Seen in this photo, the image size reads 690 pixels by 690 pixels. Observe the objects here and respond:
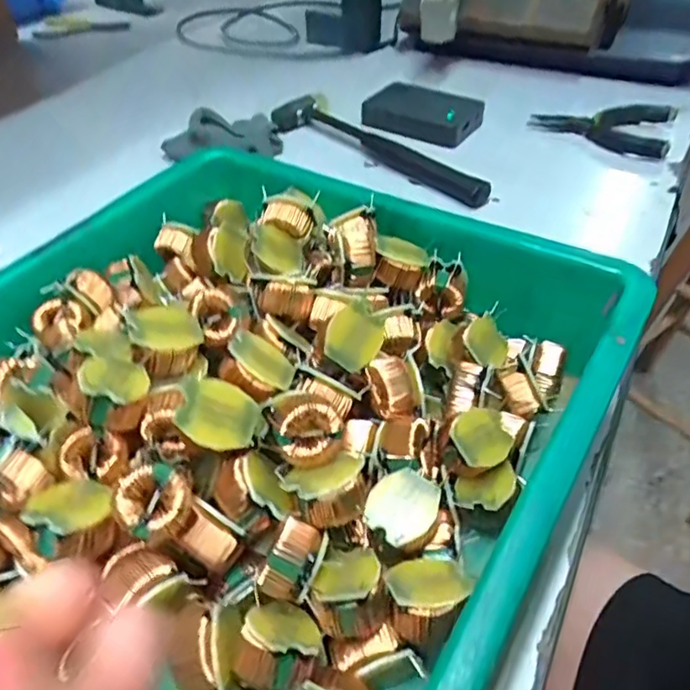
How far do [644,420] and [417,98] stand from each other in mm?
927

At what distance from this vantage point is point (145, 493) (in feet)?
0.673

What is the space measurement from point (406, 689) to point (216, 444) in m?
0.116

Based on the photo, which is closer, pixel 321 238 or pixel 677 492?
pixel 321 238

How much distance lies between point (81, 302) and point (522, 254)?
0.232 metres

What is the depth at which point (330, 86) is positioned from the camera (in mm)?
619

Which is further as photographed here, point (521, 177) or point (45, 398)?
point (521, 177)

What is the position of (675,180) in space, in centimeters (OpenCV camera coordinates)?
(27.9, -13.9, 49.1)

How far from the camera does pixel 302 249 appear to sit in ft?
1.046

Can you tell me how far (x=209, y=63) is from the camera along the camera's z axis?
2.394ft

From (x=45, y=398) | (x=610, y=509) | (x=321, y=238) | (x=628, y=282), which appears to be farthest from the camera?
(x=610, y=509)

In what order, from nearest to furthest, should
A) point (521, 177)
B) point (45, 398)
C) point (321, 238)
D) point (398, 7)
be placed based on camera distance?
point (45, 398)
point (321, 238)
point (521, 177)
point (398, 7)

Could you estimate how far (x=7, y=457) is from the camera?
0.199m

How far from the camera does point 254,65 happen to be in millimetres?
705

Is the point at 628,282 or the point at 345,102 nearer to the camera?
the point at 628,282

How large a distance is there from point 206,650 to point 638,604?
40.7 centimetres

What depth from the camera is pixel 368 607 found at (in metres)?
0.203

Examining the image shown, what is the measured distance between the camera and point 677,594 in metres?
0.473

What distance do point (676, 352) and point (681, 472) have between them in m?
0.260

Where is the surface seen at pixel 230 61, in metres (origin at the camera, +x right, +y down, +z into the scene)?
(-0.142, -0.351, 0.719)

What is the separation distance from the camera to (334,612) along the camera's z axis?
0.203 metres

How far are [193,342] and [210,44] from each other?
65.3 cm

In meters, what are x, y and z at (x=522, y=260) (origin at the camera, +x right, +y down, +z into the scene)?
(0.093, -0.044, 0.303)
